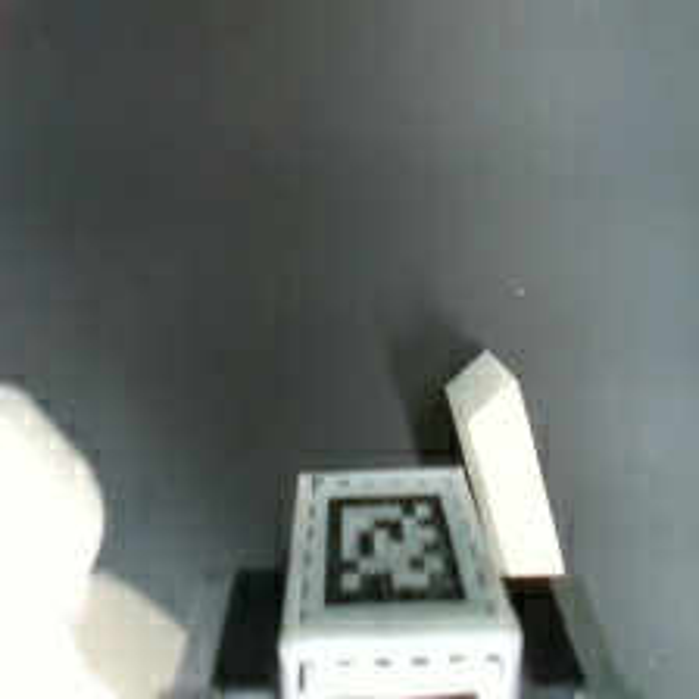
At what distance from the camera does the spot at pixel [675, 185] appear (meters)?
0.217 meters.
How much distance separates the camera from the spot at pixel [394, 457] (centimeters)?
21.7 centimeters.
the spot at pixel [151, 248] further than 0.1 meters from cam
Yes.
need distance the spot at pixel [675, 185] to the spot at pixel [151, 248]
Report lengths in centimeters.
22.3 centimeters.
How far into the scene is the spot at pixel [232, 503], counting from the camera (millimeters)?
211 millimeters.
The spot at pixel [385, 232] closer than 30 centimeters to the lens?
Yes.
